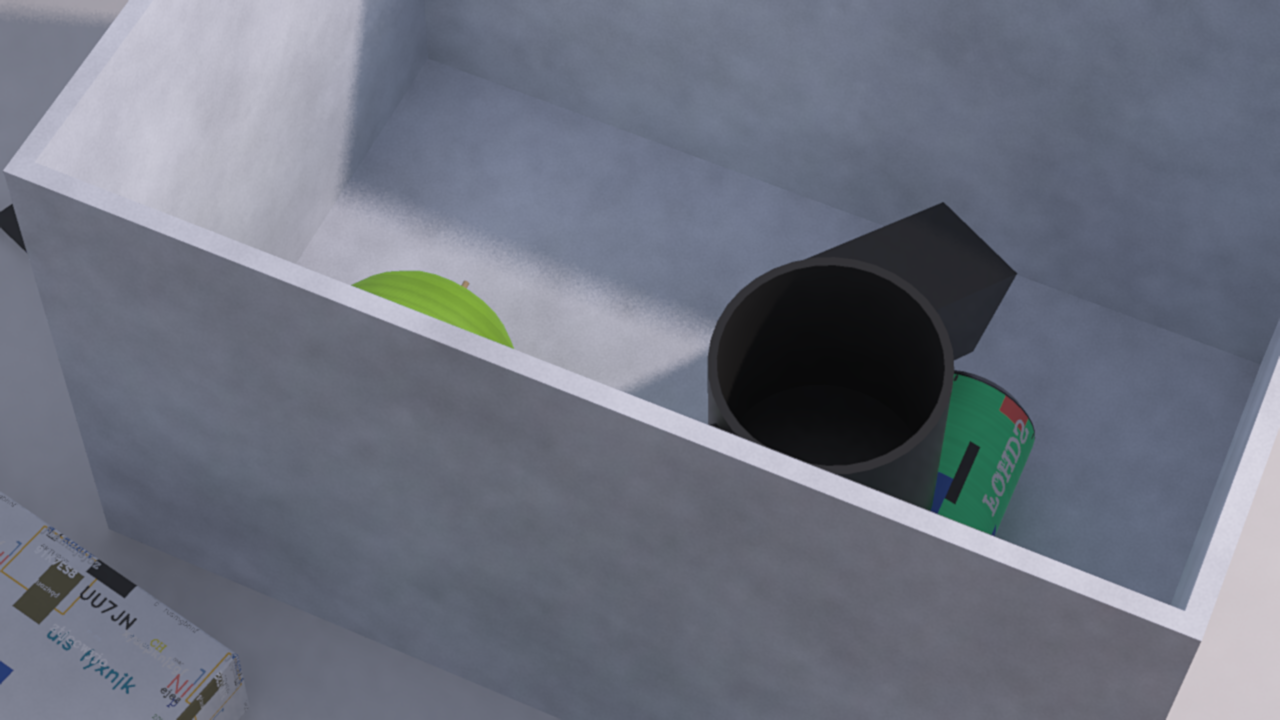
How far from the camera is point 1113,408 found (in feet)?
3.30

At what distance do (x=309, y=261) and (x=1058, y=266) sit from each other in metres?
0.30

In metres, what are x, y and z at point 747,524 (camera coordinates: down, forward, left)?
(0.049, 0.762, -0.032)

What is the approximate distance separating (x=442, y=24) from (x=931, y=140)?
0.21 meters

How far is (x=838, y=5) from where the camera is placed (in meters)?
0.96

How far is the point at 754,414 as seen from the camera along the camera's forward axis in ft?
3.00

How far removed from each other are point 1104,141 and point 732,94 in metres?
0.15

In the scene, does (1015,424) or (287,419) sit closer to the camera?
(287,419)

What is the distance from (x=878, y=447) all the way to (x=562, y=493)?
0.511 feet

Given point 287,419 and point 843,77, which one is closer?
point 287,419

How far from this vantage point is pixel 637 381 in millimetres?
1007

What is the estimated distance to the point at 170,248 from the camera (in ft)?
2.55

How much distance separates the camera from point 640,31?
3.342ft

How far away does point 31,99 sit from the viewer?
107.9 centimetres

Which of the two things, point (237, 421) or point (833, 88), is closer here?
point (237, 421)

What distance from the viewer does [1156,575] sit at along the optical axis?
0.96m

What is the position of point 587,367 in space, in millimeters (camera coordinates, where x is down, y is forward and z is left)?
(3, 1010, 21)

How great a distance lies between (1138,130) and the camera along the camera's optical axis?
37.09 inches

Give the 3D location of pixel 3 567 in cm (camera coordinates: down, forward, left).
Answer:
(7.3, 91.0, 22.4)

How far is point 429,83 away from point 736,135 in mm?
136

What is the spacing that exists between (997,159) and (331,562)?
0.30 metres
